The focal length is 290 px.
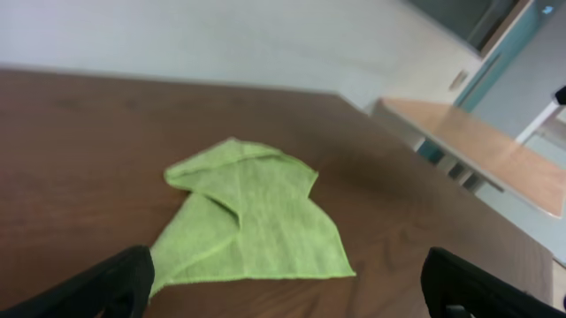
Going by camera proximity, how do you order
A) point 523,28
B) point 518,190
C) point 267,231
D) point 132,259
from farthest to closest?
point 523,28, point 518,190, point 267,231, point 132,259

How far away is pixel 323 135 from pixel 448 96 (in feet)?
5.857

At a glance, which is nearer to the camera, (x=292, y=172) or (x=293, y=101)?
(x=292, y=172)

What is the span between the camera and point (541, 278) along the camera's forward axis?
0.613 metres

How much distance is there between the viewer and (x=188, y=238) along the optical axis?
1.044 ft

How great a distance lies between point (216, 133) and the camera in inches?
21.03

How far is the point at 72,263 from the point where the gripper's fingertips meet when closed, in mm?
264

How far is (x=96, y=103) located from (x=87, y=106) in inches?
0.68

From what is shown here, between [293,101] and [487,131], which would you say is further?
[487,131]

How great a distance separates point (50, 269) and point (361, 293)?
1.117 ft

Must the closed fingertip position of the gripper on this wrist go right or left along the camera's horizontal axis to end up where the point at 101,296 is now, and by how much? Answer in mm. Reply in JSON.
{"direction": "left", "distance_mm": 45}

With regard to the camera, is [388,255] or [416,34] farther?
[416,34]

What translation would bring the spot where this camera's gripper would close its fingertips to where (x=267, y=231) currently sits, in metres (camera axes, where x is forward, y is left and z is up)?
(0.293, 0.023, -0.064)

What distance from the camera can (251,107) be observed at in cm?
69.1

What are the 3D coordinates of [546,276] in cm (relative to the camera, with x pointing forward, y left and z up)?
(63.6, -58.6, -26.1)

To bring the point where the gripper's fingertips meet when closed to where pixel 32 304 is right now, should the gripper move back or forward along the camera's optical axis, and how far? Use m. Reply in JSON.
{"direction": "back", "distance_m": 0.037}

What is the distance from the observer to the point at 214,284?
0.303m

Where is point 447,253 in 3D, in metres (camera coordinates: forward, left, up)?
(0.086, -0.049, -0.028)

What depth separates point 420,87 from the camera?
1612 millimetres

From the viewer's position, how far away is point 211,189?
380 millimetres

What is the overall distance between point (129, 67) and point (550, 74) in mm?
3378

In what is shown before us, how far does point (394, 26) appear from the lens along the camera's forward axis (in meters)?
1.091

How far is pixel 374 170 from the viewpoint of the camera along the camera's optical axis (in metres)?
0.691

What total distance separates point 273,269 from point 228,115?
36.5 cm

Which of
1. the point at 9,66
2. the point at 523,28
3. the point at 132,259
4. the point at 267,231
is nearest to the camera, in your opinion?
the point at 132,259

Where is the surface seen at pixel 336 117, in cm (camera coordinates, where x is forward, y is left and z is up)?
(88.3, -15.8, 12.8)

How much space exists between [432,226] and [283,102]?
0.477 metres
